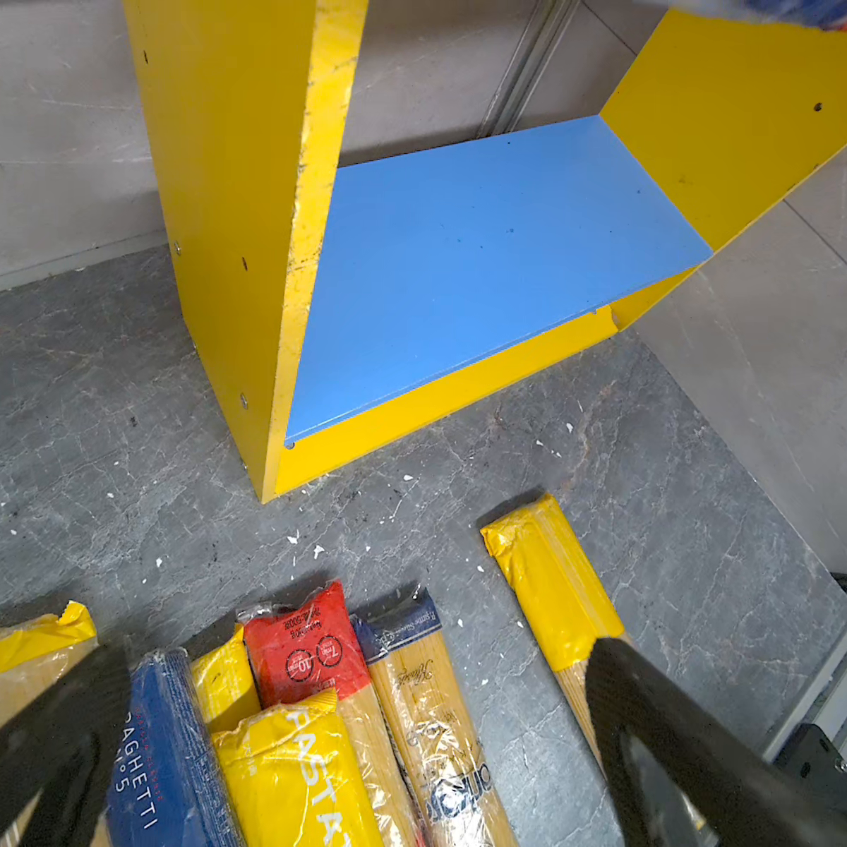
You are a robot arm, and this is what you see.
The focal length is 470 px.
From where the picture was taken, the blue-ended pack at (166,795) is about 28.7 centimetres away.
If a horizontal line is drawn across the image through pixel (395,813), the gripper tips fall above it.
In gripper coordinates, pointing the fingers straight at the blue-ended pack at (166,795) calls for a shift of 11.6 centimetres to the left and 24.1 centimetres down.
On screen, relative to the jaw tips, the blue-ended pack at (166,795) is lower.
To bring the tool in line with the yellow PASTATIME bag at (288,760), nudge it left.
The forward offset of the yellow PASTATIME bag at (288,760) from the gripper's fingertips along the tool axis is 12.1 centimetres.
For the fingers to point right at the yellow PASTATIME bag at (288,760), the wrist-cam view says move down.
